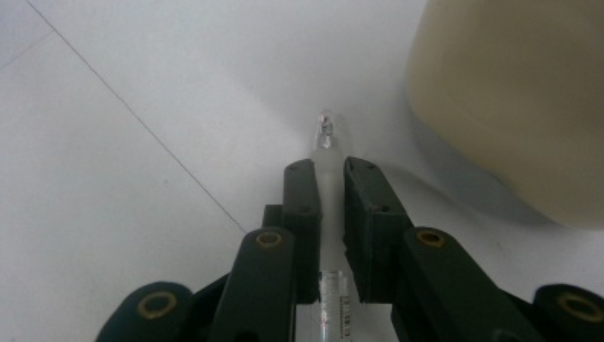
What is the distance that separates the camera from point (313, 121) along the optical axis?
0.403ft

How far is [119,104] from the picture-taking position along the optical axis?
5.12 inches

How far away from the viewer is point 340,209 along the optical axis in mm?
91

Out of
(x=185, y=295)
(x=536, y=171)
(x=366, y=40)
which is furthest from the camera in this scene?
(x=366, y=40)

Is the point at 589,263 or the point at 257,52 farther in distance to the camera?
the point at 257,52

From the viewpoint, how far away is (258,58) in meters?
0.13

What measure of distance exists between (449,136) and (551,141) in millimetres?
32

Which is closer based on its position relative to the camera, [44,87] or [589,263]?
[589,263]

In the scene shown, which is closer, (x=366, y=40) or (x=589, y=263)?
(x=589, y=263)

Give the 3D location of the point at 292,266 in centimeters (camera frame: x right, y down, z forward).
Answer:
(-0.2, 1.8, 6.2)

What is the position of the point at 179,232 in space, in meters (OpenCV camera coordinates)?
(-0.042, 0.021, 0.113)

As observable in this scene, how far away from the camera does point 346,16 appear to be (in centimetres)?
13.7

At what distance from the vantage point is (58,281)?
0.361 feet

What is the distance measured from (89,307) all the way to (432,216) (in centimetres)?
11.6

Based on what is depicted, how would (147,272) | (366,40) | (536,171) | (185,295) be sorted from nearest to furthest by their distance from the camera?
(185,295)
(536,171)
(147,272)
(366,40)

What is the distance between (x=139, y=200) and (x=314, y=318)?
75 millimetres

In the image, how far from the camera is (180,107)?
0.13 metres

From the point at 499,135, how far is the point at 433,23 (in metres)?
0.03

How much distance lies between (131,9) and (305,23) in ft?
0.26

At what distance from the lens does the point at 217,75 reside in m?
0.13

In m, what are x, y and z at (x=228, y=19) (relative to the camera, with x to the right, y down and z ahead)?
(-0.032, -0.065, 0.140)

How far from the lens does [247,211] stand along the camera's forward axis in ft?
0.37

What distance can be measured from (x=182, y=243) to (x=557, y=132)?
10.9 cm
